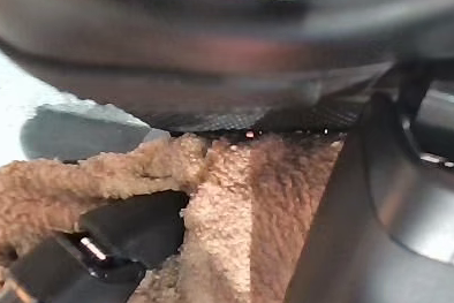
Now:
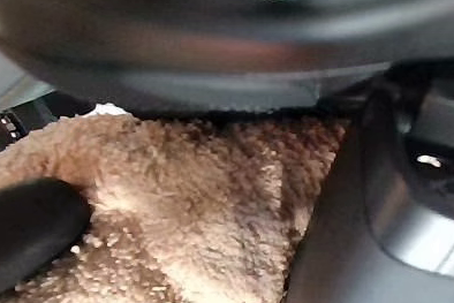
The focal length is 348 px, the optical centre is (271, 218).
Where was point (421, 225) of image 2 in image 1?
moved
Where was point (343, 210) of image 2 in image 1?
on the gripper
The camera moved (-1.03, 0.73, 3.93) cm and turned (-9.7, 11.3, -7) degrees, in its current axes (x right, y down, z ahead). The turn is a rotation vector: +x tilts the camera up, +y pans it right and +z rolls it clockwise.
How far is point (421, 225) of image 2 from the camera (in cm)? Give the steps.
In image 1: it moved, so can't triangulate
Estimated depth ≈ 5.9 cm
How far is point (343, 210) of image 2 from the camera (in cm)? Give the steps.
In image 1: it moves with the camera, so can't triangulate
Estimated depth ≈ 7.3 cm
